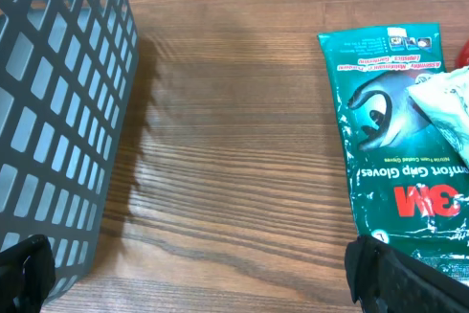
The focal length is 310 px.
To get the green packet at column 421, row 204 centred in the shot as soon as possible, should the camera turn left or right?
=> right
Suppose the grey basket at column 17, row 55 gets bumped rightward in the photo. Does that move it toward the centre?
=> yes
